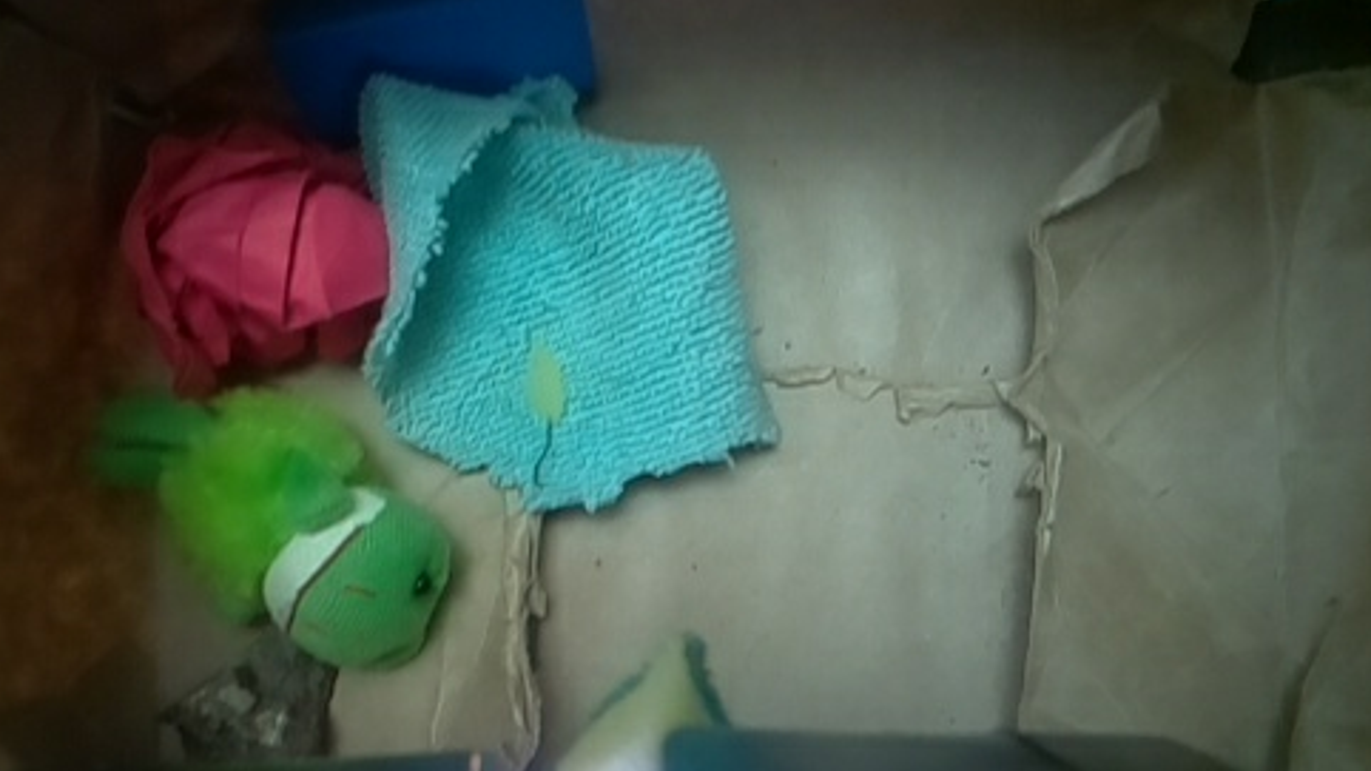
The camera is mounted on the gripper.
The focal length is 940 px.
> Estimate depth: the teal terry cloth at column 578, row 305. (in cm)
18.4 cm
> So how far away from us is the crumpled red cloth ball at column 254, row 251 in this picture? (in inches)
6.5 in
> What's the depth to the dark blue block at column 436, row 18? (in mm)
166 mm
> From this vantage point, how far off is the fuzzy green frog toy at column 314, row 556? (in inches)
6.7 in
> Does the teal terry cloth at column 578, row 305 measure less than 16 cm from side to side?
yes
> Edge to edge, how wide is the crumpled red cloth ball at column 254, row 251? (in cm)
4.7 cm
